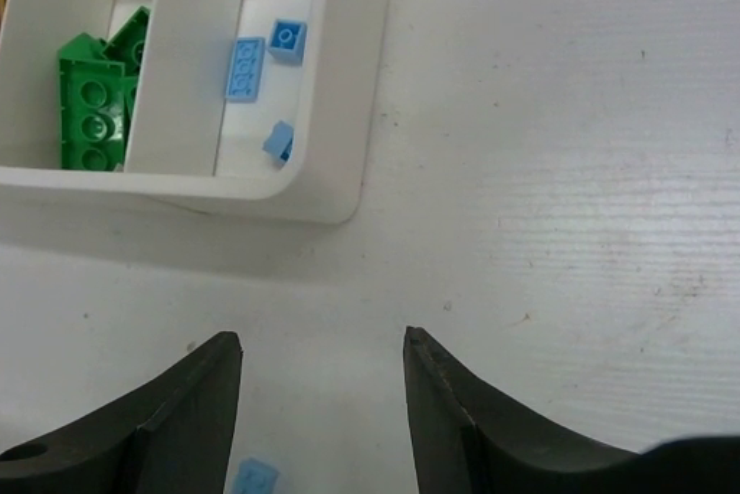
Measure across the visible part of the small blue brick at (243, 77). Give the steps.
Actual size ≈ 3.3 cm
Edge pixels: (241, 101), (249, 38)
Size in pixels = √((249 - 241)² + (101 - 38)²) = 64 px
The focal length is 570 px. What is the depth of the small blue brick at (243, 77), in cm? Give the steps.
Distance from the camera = focal length · actual size / size in pixels = 570 · 3.3 / 64 = 29.4 cm
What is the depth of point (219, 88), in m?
0.28
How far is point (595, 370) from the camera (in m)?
0.22
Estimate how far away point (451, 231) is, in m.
0.25
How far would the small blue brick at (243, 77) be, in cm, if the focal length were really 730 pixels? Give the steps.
Distance from the camera = focal length · actual size / size in pixels = 730 · 3.3 / 64 = 37.6 cm
